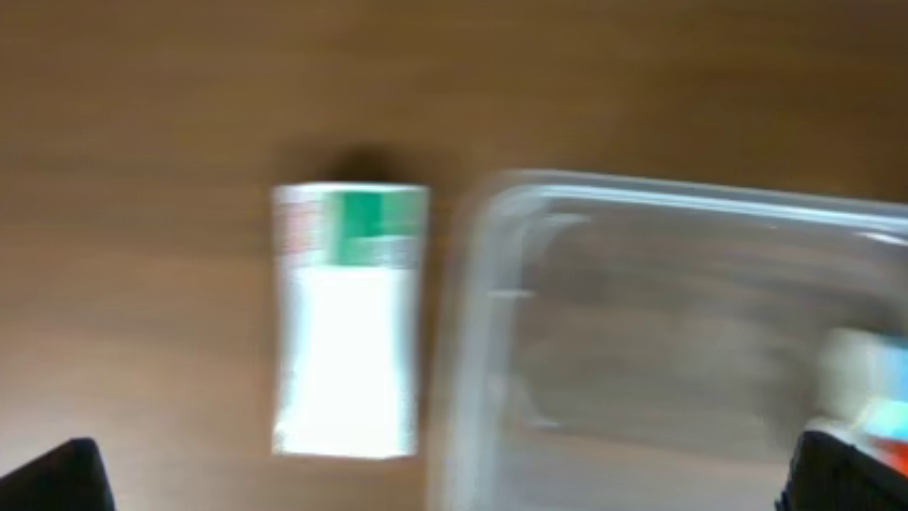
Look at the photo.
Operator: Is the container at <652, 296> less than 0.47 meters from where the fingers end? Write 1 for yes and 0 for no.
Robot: 1
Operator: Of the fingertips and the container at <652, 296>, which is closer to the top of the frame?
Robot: the container at <652, 296>
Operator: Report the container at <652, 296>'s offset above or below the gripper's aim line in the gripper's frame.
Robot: down 0.098 meters
